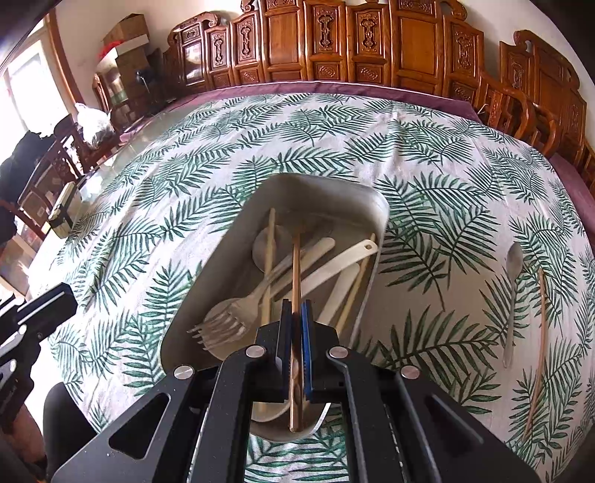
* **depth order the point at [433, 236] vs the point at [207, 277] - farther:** the point at [433, 236]
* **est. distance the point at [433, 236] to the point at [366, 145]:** 19.0 centimetres
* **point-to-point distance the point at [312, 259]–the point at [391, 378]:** 14.3 centimetres
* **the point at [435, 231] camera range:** 22.0 centimetres
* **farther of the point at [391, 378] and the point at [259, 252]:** the point at [259, 252]
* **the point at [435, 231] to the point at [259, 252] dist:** 19.0 centimetres
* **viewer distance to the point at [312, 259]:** 20.6 centimetres
